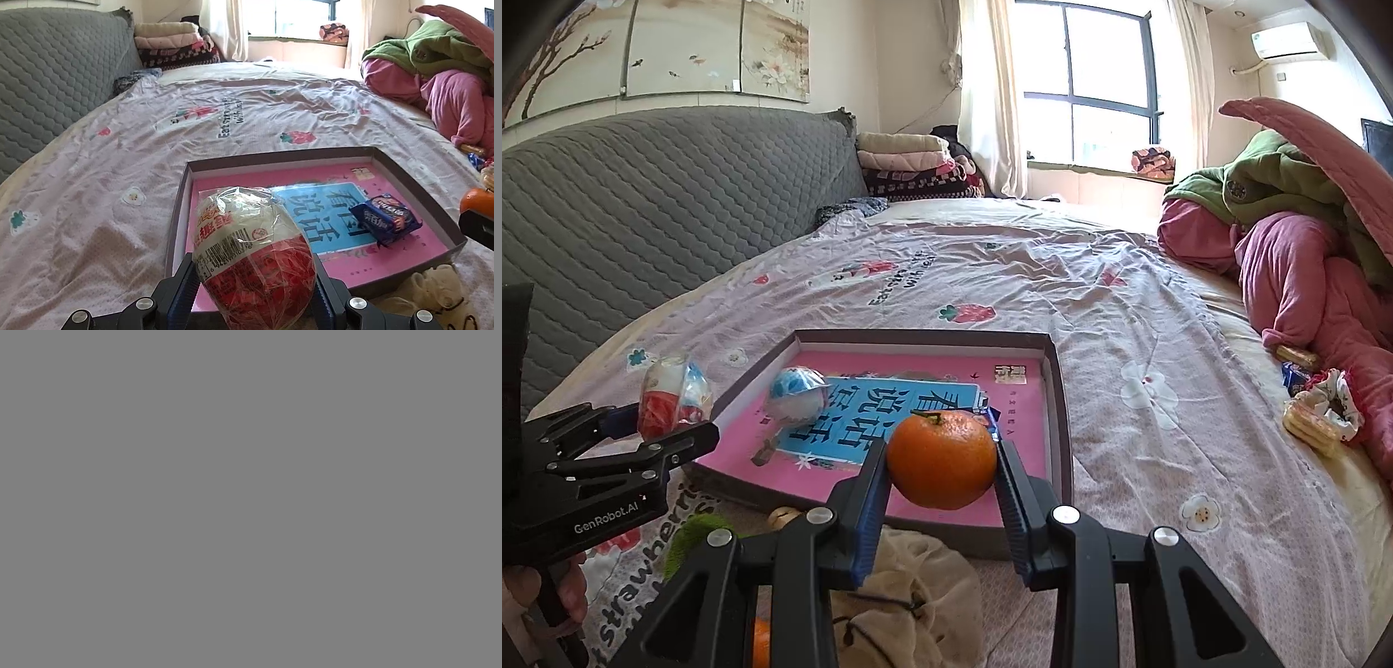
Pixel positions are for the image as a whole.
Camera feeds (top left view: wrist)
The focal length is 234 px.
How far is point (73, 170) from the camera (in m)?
0.352
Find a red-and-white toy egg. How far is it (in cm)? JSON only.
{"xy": [254, 260], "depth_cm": 8.6}
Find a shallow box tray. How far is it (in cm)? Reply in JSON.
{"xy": [371, 156], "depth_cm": 34.9}
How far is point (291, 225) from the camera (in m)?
0.102
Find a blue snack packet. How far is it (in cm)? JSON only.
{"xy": [386, 218], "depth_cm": 21.1}
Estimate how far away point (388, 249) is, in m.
0.213
